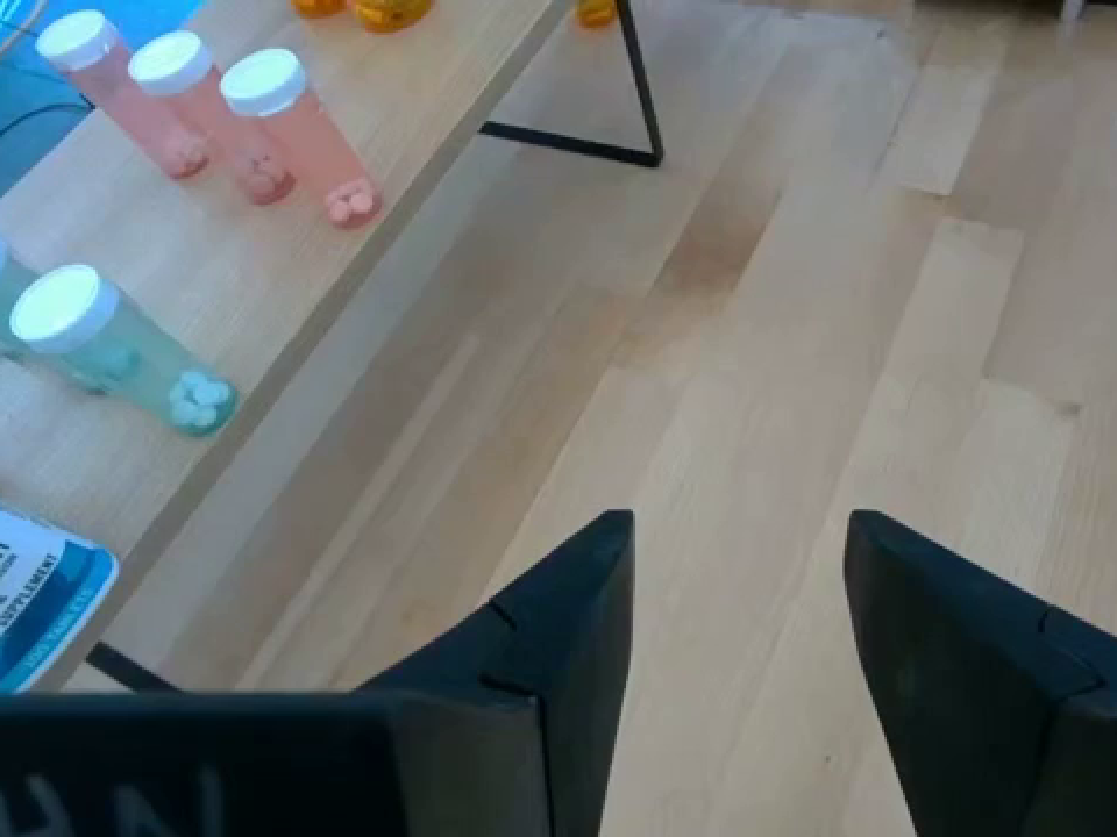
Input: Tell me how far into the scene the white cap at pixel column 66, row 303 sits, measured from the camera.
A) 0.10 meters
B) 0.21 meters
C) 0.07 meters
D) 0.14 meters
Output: B)
